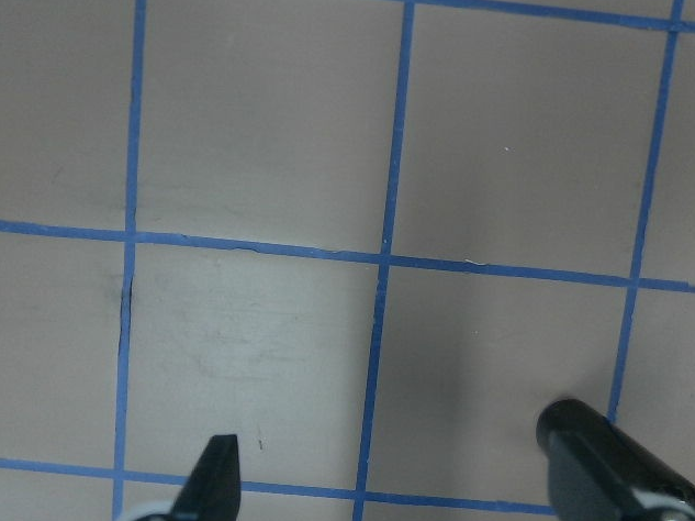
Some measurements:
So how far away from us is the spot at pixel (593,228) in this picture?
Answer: 47.7 cm
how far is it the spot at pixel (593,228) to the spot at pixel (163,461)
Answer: 47.4 cm
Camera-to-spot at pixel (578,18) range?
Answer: 45.5 cm
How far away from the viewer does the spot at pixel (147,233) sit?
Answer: 47.7 cm
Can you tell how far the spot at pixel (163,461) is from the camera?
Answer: 50.3 cm
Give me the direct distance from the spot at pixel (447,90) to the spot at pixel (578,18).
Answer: 13.4 cm
